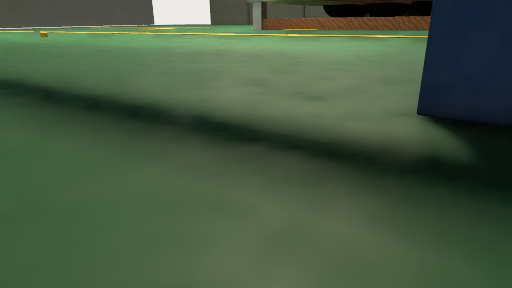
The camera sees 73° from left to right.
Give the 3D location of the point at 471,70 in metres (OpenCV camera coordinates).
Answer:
(0.197, -0.067, 0.315)

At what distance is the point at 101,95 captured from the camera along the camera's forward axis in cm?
47.3

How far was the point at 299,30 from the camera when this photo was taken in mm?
3026

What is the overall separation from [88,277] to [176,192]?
7.3 centimetres

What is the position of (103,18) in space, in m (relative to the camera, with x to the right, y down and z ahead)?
(-3.916, -3.222, 8.849)

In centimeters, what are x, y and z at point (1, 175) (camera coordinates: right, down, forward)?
(-16.9, 2.1, 22.9)

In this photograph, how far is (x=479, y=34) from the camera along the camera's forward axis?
30.4cm

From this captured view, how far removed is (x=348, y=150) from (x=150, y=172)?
14.5 cm

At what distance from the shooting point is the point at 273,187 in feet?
0.68

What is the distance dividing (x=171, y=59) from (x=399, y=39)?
1.14m

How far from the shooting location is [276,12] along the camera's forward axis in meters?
6.43

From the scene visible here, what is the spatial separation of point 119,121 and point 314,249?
0.871 feet

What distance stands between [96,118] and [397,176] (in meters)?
0.30

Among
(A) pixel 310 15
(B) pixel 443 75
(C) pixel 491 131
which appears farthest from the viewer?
(A) pixel 310 15

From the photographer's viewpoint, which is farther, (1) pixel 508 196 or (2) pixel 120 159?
(2) pixel 120 159

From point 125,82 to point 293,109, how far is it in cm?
32.4

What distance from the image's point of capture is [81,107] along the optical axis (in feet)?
1.34

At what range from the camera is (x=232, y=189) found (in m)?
0.20

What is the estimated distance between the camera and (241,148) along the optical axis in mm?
270

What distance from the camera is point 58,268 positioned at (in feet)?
0.46

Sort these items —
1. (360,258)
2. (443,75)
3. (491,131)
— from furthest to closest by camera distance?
(443,75), (491,131), (360,258)

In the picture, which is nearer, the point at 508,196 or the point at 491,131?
the point at 508,196
